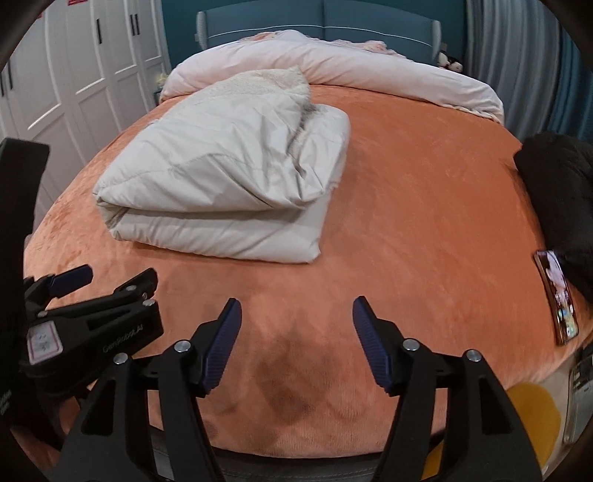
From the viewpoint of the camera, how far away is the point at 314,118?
0.247 meters

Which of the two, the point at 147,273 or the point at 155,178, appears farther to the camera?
the point at 155,178

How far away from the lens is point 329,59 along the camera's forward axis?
2.220 ft

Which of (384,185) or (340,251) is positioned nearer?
(340,251)

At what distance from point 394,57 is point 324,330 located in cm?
105.5

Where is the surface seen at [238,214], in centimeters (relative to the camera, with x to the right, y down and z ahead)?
(-5.3, -2.5, 20.8)

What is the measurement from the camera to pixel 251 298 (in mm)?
205

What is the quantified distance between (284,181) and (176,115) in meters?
0.172

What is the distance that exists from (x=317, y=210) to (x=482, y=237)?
0.785 ft

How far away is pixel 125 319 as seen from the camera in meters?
0.083

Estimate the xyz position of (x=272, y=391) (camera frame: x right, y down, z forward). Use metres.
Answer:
(-0.018, 0.119, 0.151)

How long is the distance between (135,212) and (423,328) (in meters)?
0.312

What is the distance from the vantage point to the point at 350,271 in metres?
0.221

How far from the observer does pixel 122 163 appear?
0.179 metres

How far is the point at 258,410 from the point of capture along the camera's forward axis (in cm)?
14.0

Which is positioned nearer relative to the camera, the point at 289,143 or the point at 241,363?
the point at 241,363

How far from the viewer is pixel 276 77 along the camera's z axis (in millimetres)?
278
